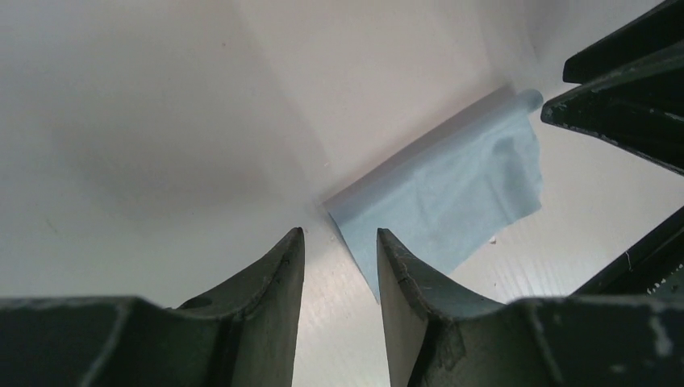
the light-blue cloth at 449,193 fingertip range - 8.4 cm
